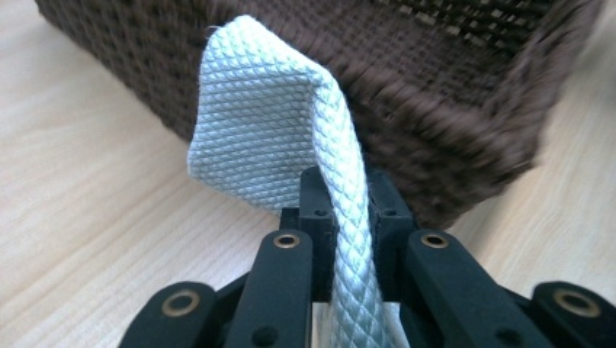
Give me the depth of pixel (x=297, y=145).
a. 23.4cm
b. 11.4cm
b
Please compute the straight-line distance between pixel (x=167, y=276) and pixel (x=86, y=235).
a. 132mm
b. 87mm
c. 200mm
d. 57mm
d
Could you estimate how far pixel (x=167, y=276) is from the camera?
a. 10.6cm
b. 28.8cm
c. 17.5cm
c
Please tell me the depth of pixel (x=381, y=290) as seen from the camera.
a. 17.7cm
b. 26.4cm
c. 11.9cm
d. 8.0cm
d
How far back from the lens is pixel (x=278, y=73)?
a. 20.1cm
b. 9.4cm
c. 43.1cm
b
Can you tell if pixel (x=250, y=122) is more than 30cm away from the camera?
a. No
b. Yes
a
